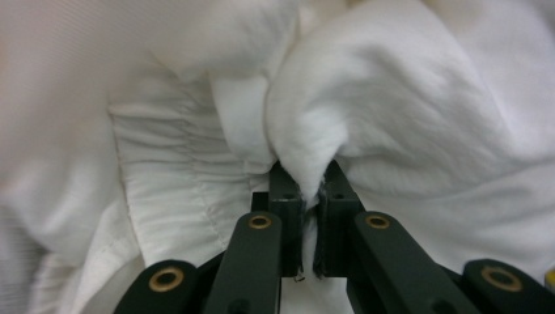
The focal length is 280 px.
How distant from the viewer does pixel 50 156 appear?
0.408ft

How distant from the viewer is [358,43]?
0.290ft

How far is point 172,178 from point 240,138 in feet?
0.16

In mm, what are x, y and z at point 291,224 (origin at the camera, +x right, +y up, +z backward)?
(5, -20, -84)

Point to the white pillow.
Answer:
(406, 98)

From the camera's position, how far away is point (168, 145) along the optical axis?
12.5cm

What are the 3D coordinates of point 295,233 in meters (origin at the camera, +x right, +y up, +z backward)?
(0.006, -0.023, -0.085)

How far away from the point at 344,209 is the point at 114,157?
10.6cm

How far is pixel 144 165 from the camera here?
0.13m

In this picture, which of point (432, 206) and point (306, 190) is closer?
point (306, 190)

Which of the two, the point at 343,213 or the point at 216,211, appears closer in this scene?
the point at 343,213

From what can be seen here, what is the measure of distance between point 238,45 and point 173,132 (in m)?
0.05

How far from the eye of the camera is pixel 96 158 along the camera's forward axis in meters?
0.13

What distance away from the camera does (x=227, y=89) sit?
0.10 metres

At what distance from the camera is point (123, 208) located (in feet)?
0.42

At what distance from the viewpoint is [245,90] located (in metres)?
0.10
